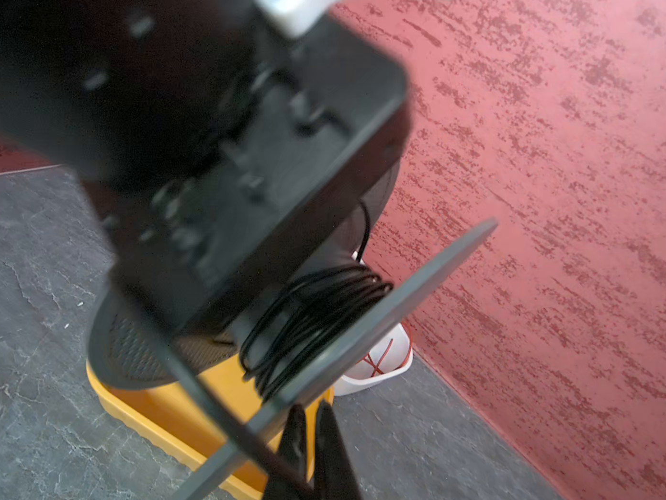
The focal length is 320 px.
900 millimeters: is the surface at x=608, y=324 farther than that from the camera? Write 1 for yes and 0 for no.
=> 0
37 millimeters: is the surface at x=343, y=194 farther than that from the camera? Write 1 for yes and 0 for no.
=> 1
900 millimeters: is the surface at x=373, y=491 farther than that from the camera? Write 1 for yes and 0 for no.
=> 0
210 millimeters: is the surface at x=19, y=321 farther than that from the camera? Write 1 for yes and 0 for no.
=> 1
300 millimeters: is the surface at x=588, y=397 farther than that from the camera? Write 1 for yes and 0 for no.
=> 1
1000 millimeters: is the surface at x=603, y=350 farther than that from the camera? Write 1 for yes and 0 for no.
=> 0
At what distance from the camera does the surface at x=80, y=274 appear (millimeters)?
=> 386
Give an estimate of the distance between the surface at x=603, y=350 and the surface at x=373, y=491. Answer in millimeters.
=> 351
